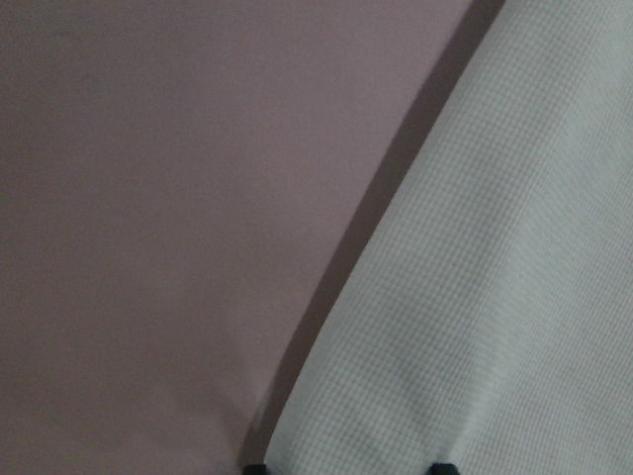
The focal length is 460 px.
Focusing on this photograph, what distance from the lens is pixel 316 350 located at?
15.7 cm

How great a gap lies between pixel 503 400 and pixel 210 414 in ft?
0.34

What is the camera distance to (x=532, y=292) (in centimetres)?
16.6

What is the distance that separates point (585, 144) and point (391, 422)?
4.74 inches

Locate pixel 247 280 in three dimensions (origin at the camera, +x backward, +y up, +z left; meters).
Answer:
(-0.159, -0.014, 0.024)

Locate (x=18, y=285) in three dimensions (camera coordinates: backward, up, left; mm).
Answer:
(-146, -14, 95)

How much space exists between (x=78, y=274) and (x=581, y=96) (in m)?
0.18

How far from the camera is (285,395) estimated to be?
0.16m

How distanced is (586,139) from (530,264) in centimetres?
5.0

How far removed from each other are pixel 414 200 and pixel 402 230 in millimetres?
11

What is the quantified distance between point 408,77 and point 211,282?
0.10 m

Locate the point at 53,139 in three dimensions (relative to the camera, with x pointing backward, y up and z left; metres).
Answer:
(-0.148, 0.033, 0.085)

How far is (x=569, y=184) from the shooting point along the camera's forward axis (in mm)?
167

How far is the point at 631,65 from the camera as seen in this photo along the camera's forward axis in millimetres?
169

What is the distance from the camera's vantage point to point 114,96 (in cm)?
15.1

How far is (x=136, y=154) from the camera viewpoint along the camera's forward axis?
15.2 centimetres

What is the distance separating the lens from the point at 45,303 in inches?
5.81

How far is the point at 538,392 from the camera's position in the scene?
17.1cm
